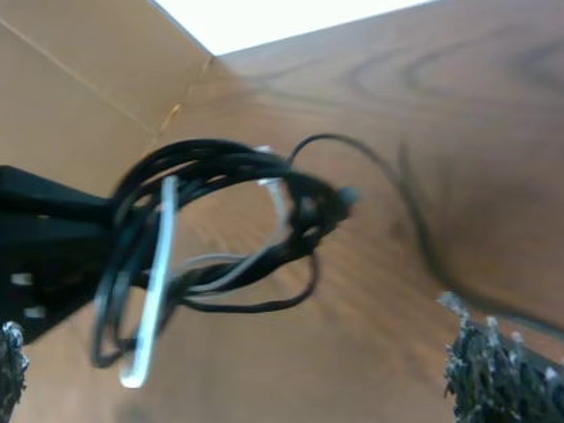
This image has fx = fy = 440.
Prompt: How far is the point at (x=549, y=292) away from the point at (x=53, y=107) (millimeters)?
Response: About 848mm

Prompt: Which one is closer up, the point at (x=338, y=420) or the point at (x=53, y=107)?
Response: The point at (x=338, y=420)

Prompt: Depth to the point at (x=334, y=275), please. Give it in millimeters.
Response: About 378mm

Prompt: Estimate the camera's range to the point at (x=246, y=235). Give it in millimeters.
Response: About 501mm

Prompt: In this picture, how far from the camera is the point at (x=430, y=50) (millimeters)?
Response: About 452mm

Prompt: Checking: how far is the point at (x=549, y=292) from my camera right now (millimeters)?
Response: About 264mm

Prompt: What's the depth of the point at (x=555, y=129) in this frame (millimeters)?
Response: About 317mm

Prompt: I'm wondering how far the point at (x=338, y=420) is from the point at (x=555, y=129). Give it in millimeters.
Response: About 243mm

